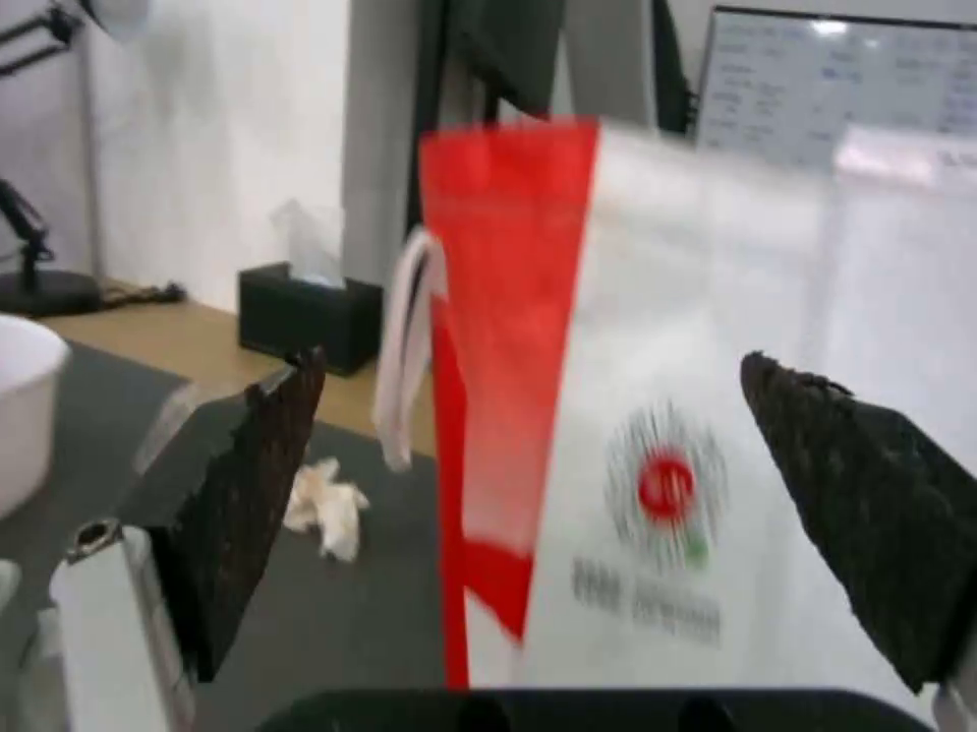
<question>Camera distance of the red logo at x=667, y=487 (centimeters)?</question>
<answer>19.0</answer>
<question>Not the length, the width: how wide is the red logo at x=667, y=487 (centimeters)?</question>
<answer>2.1</answer>
